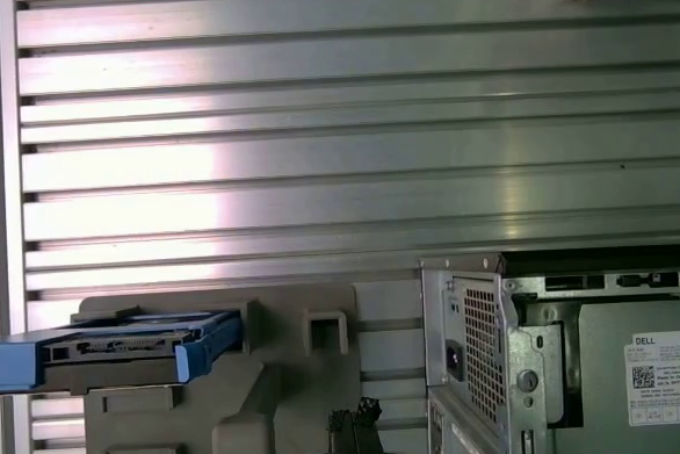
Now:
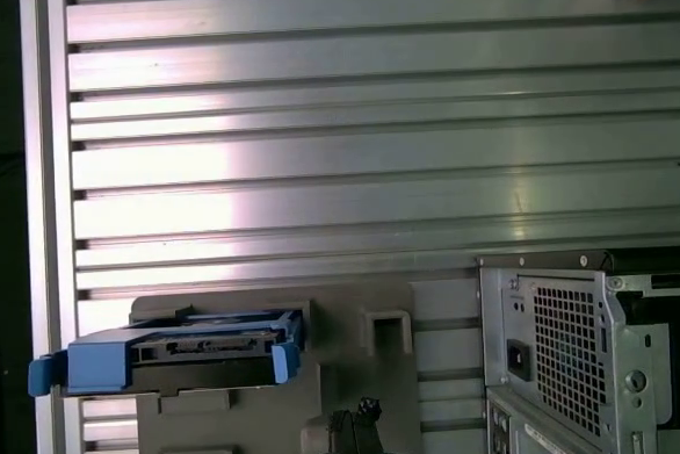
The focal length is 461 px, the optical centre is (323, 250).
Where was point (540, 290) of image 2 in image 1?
[468, 292]
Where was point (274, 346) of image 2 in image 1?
[178, 346]
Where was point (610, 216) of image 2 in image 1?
[554, 218]
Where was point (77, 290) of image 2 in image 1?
[27, 291]
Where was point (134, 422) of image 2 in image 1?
[81, 421]
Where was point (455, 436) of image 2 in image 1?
[398, 435]
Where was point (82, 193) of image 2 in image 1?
[34, 195]
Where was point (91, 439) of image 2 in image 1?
[40, 438]
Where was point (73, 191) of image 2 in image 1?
[23, 193]
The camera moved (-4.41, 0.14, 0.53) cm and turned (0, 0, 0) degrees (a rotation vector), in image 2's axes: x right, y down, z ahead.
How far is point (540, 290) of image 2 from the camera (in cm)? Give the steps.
In image 1: (468, 292)
Lens distortion: small
Corrected for the turn = (468, 292) rotated by (0, 0, 0) degrees = (468, 292)
Shift in x = 468 − 540 = -72 px
Pixels from centre = 468 − 323 = 145 px
Depth = (focal length × move right − pixels from centre × move ahead) ÷ shift = (461 × (-4.41) − 145 × 0.53) ÷ (-72) = (-2033.01 − 76.85) ÷ (-72) = -2109.86 ÷ (-72) = 29.3 cm
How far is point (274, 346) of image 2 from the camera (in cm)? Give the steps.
In image 1: (178, 346)
Lens distortion: small
Corrected for the turn = (178, 346) rotated by (0, 0, 0) degrees = (178, 346)
Shift in x = 178 − 274 = -96 px
Pixels from centre = 178 − 323 = -145 px
Depth = (focal length × move right − pixels from centre × move ahead) ÷ shift = (461 × (-4.41) − (-145) × 0.53) ÷ (-96) = (-2033.01 − (-76.85)) ÷ (-96) = -1956.16 ÷ (-96) = 20.4 cm
